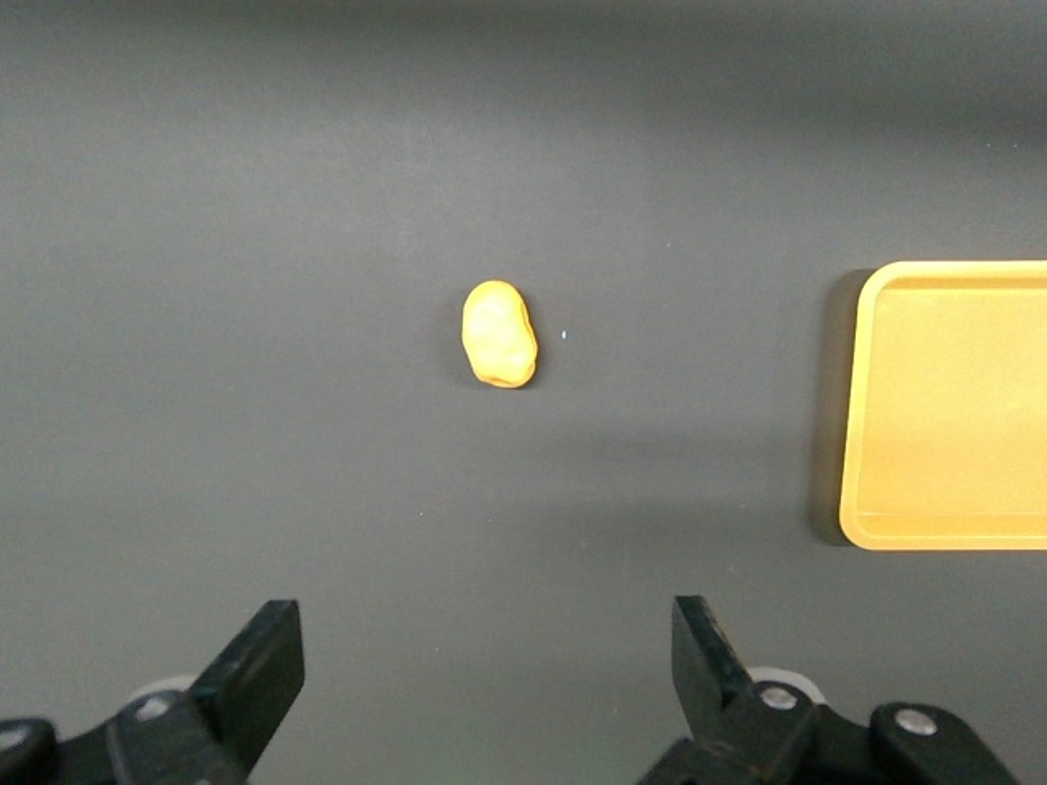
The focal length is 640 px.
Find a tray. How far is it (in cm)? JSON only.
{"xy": [946, 421], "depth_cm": 58.7}
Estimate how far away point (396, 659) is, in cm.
64.3
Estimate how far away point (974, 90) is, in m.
0.541
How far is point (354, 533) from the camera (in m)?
0.620
